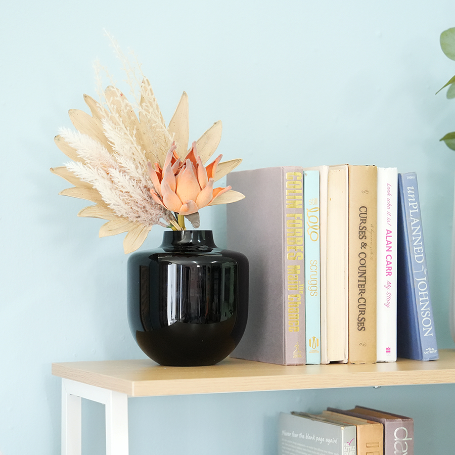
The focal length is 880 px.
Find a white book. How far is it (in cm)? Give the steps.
Position in the image: (322, 256)
Edge pixels: (322, 165), (324, 362)
Size in pixels = sqrt((324 - 322)^2 + (362 - 165)^2) = 197 px
True size: about 24.1 cm
Distance = focal length * true size / size in pixels = 880 * 24.1 / 197 = 107.7 cm
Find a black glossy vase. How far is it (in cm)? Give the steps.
Position in the image: (187, 299)
Edge pixels: (185, 366), (190, 230)
Size in pixels = sqrt((190 - 185)^2 + (366 - 230)^2) = 136 px
True size: about 15.8 cm
Distance = focal length * true size / size in pixels = 880 * 15.8 / 136 = 102.2 cm
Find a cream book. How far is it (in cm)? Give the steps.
Position in the image: (337, 263)
Edge pixels: (337, 360), (338, 166)
Size in pixels = sqrt((338 - 337)^2 + (360 - 166)^2) = 194 px
True size: about 23.9 cm
Distance = focal length * true size / size in pixels = 880 * 23.9 / 194 = 108.4 cm
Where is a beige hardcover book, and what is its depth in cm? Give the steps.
Position in the image: (363, 264)
Edge pixels: (361, 362), (363, 167)
Size in pixels = sqrt((363 - 361)^2 + (362 - 167)^2) = 195 px
True size: about 24.2 cm
Distance = focal length * true size / size in pixels = 880 * 24.2 / 195 = 109.2 cm
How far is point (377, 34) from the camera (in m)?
1.36
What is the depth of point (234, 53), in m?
1.28
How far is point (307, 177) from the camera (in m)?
1.08
